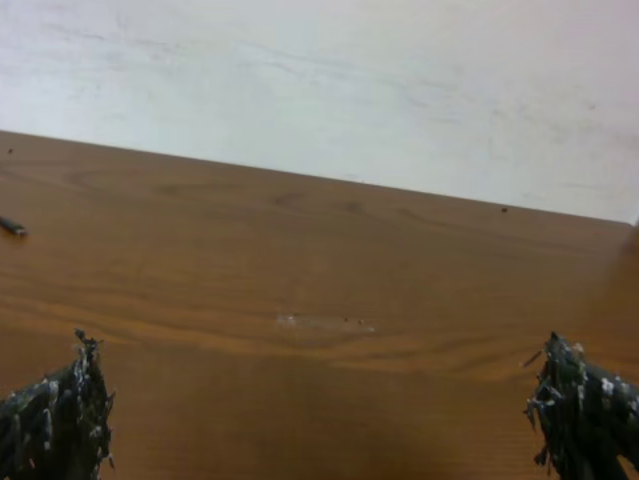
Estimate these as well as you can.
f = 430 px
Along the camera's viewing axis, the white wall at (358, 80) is 547 millimetres out.
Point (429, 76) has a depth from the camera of 547 millimetres.
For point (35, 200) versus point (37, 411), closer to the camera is point (37, 411).
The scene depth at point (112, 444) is 244 millimetres.
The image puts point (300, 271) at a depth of 416 millimetres.
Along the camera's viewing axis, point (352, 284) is 411 millimetres out.
